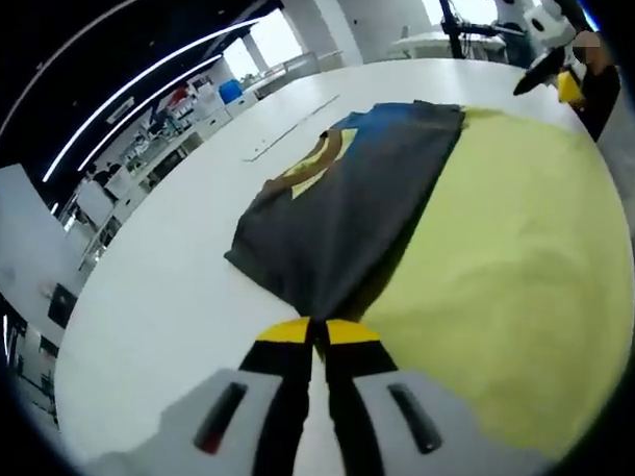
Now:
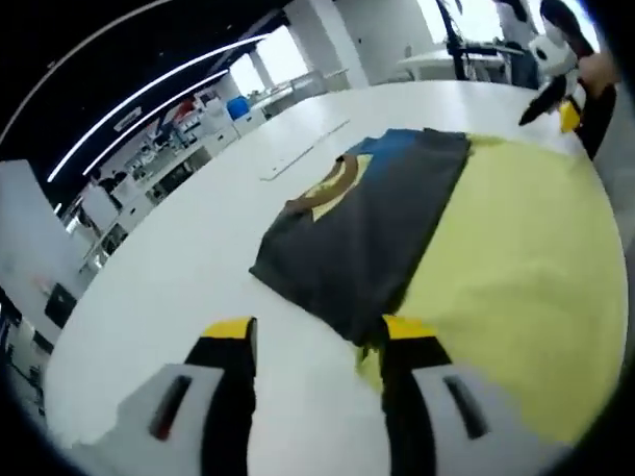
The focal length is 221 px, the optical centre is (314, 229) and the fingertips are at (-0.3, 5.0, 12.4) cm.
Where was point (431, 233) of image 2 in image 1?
[420, 210]
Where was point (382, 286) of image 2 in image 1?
[357, 270]
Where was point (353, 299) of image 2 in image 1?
[326, 284]
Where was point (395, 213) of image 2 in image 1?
[377, 188]
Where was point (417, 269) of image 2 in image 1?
[406, 249]
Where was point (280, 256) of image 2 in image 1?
[255, 239]
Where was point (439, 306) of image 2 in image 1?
[424, 292]
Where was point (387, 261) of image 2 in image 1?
[366, 241]
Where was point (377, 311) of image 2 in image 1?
[350, 298]
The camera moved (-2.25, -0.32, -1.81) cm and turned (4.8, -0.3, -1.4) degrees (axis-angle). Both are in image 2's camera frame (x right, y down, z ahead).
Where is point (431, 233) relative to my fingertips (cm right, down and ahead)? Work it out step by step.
In image 1: (420, 210)
Lens distortion: too large to triangulate
Estimated depth ≈ 18.4 cm
Right of the camera ≈ 10.8 cm
Down from the camera ≈ 0.4 cm
From the fingertips = (right, down, depth) - fingertips = (10.8, 0.4, 18.4) - (-0.3, 5.0, 12.4) = (11.1, -4.6, 6.0) cm
Would closing now pinch that exact spot? no
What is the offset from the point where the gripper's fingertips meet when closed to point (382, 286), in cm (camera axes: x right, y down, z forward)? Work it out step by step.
In image 1: (357, 270)
Lens distortion: too large to triangulate
Estimated depth ≈ 16.2 cm
Right of the camera ≈ 5.3 cm
Down from the camera ≈ 4.5 cm
From the fingertips = (right, down, depth) - fingertips = (5.3, 4.5, 16.2) - (-0.3, 5.0, 12.4) = (5.6, -0.5, 3.8) cm
Would closing now pinch that exact spot? no
